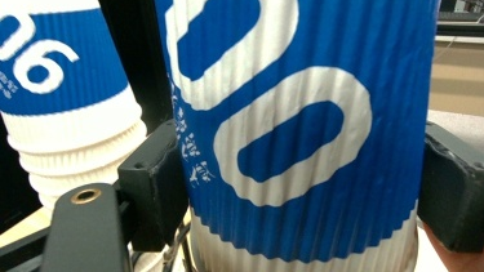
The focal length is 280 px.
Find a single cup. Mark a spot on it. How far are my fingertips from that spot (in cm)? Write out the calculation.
Where the fingertips would meet: at (294, 133), depth ≈ 11.2 cm
Single cup: at (303, 123), depth ≈ 5.1 cm
Ahead = object depth - fingertip depth = 5.1 - 11.2 = -6.1 cm
Right of the fingertips ≈ -0.3 cm
Down from the fingertips ≈ -0.5 cm
Distance = sqrt(ahead^2 + right^2 + down^2) = sqrt((-6.1)^2 + (-0.3)^2 + (-0.5)^2) = 6.1 cm
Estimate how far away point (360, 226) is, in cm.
6.1
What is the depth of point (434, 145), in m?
0.077
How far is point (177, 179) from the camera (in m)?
0.077
